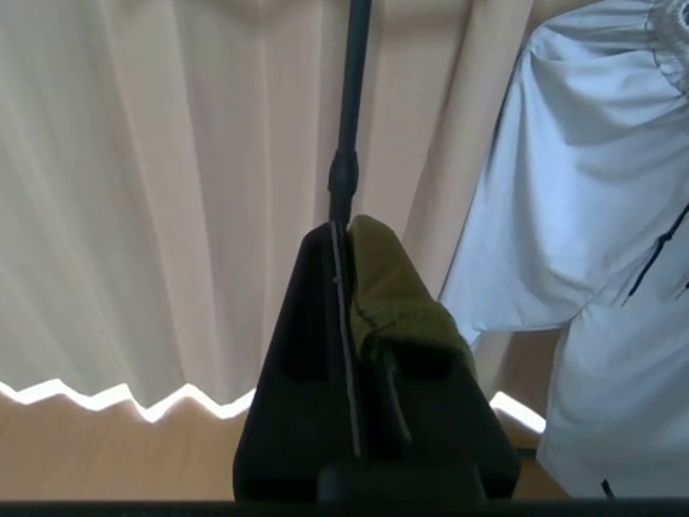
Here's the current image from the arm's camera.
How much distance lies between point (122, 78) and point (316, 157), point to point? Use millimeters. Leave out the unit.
305
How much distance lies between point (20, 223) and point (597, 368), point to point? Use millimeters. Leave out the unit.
983
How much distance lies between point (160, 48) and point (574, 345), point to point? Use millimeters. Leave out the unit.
718
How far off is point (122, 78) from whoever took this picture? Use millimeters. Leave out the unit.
662
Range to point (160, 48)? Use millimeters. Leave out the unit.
591
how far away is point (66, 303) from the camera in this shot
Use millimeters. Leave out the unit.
952
